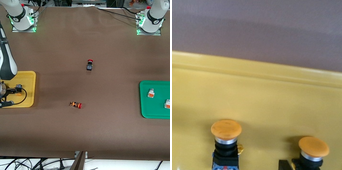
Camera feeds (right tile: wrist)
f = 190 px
Operator: Is the gap between the camera and the yellow tray at <265, 80> smaller than 10 cm? (Y/N)
Robot: N
Operator: Point <206, 24> to the yellow tray at <265, 80>, how far? Round it.
Robot: ~10 cm
Operator: In terms of distance from the camera, by what margin does point <310, 98> exceed point <313, 79>? Round it.
Robot: ~4 cm
Operator: I'd like the distance from the camera to point <336, 24>. Round it.
Robot: ~23 cm
Operator: Checking: how far is point <184, 152> from my camera right now? Round it.
Robot: ~25 cm
Operator: How far is point <184, 152> to point <311, 26>? Round it.
Robot: ~24 cm
Operator: Under 30 cm from the camera, point <206, 24>? (Y/N)
Robot: Y
